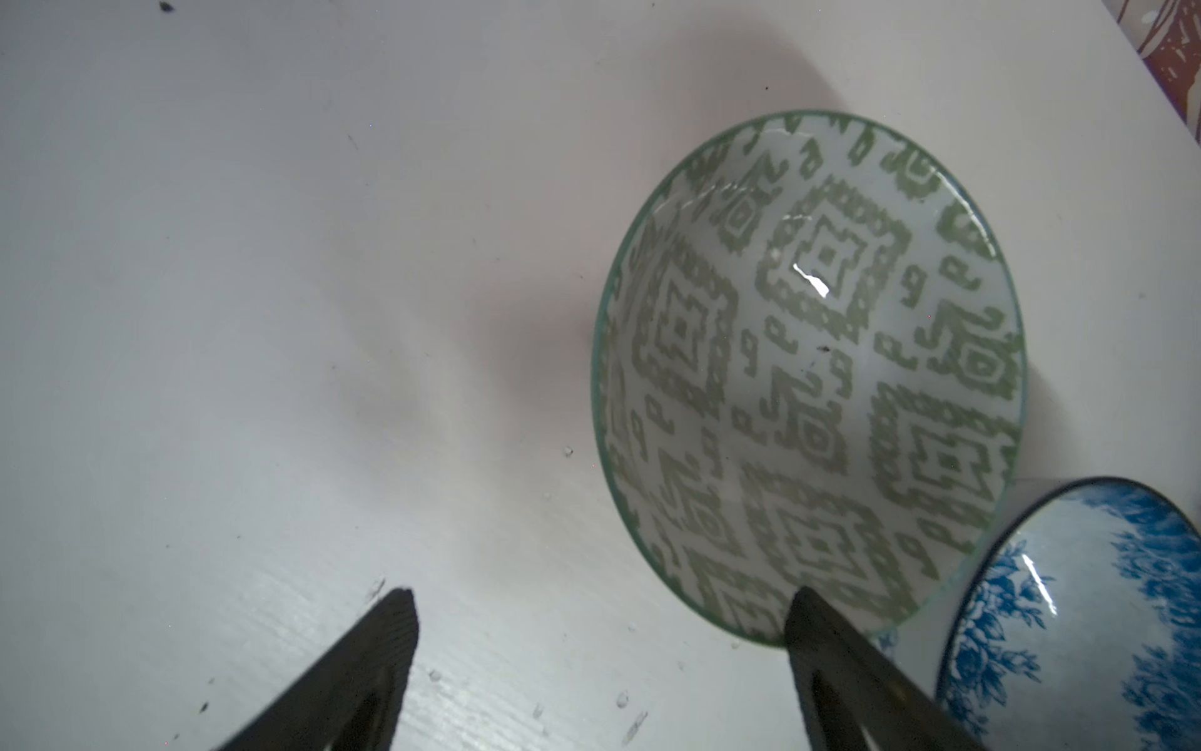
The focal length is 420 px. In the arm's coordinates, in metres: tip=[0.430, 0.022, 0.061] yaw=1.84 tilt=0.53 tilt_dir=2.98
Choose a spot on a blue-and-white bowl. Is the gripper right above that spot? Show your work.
Blue-and-white bowl: at (1079, 618)
Going straight down, the gripper lands at: (558, 530)
Error right in the picture ≈ 0.190 m
Error up in the picture ≈ -0.036 m
Picture right, in the arm's axes = (cos(yaw), sin(yaw)) = (cos(1.84), sin(1.84)) = (-0.266, 0.964)
Picture up, in the arm's axes = (-sin(yaw), cos(yaw)) = (-0.964, -0.266)
Move = error right * picture right + error up * picture up = 0.190 * (-0.266, 0.964) + (-0.036) * (-0.964, -0.266) = (-0.016, 0.193) m
New position = tip + move = (0.430, 0.022) + (-0.016, 0.193) = (0.414, 0.215) m
Length of the move = sqrt((-0.016)^2 + 0.193^2) = 0.194 m
Lined up (within 0.02 m)? 0.194 >= 0.02, so no
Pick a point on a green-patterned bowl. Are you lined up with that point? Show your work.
Green-patterned bowl: at (805, 377)
Going straight down, the gripper lands at: (558, 530)
Error right in the picture ≈ 0.087 m
Error up in the picture ≈ 0.048 m
Picture right, in the arm's axes = (cos(yaw), sin(yaw)) = (cos(1.84), sin(1.84)) = (-0.266, 0.964)
Picture up, in the arm's axes = (-sin(yaw), cos(yaw)) = (-0.964, -0.266)
Move = error right * picture right + error up * picture up = 0.087 * (-0.266, 0.964) + 0.048 * (-0.964, -0.266) = (-0.069, 0.071) m
New position = tip + move = (0.430, 0.022) + (-0.069, 0.071) = (0.361, 0.093) m
Length of the move = sqrt((-0.069)^2 + 0.071^2) = 0.099 m
Lined up (within 0.02 m)? 0.099 >= 0.02, so no
